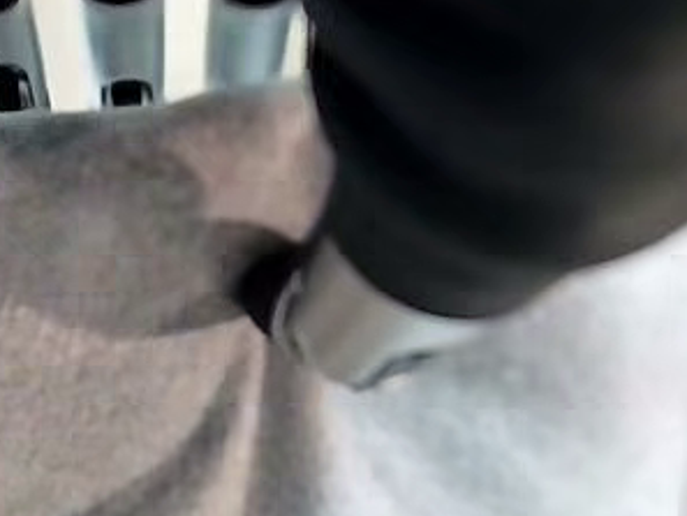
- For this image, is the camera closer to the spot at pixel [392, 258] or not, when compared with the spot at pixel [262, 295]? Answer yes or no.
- Yes
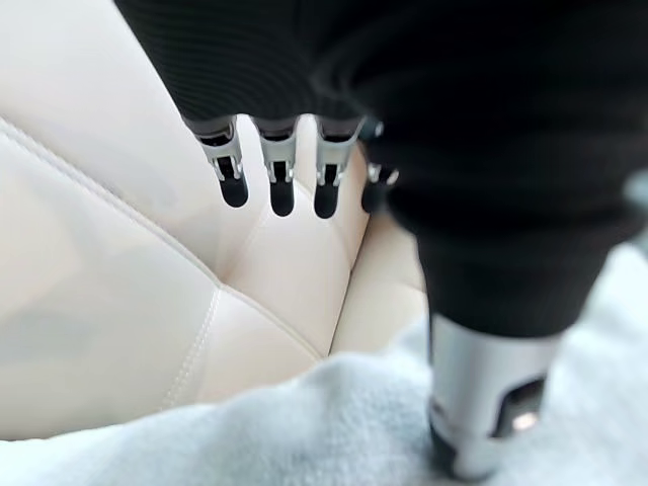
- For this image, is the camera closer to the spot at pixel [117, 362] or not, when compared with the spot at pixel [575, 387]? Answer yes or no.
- No
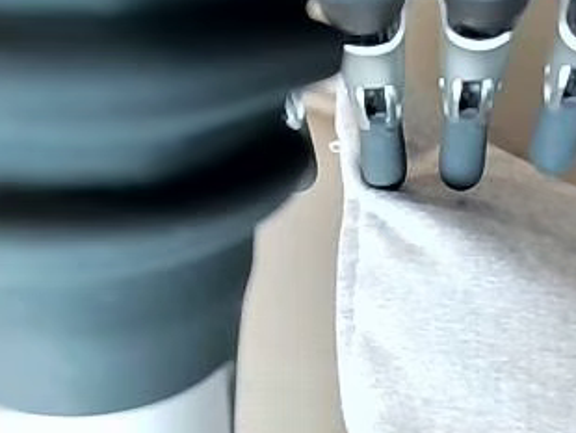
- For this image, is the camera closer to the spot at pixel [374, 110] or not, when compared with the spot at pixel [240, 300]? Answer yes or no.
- No
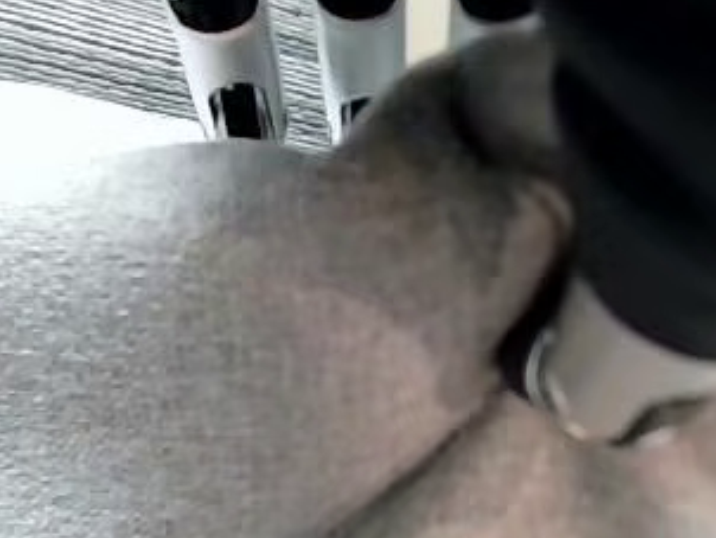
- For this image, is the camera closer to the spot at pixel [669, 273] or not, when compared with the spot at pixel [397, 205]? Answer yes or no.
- Yes
